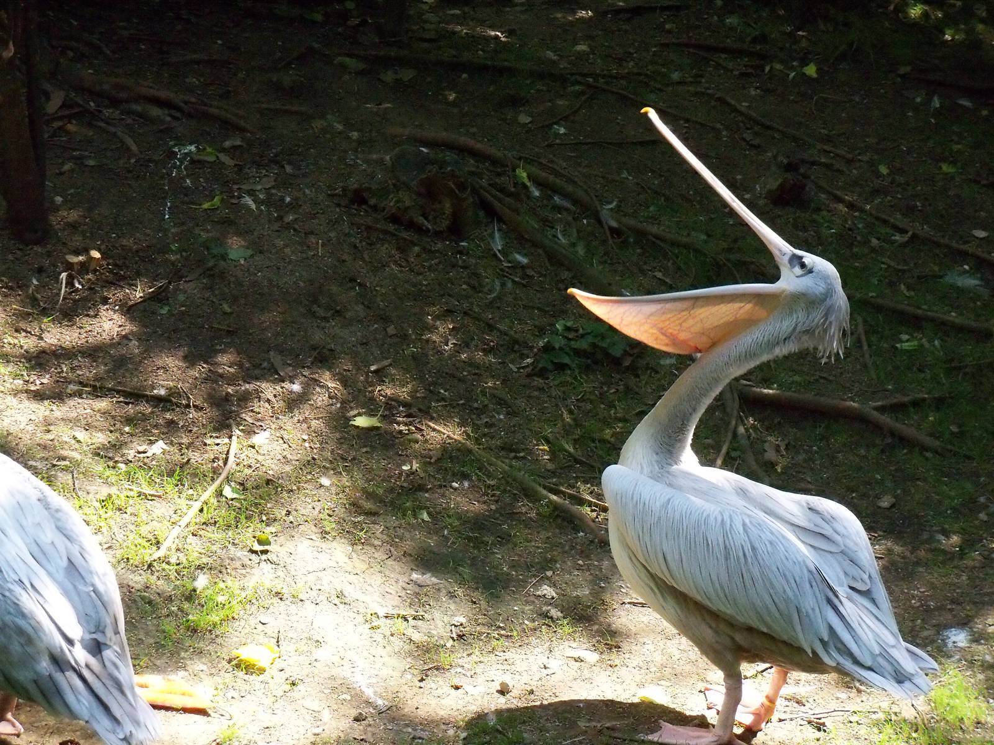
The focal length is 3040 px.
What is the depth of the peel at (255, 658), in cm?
560.6
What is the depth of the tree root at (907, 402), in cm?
728.5
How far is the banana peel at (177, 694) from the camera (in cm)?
517.4
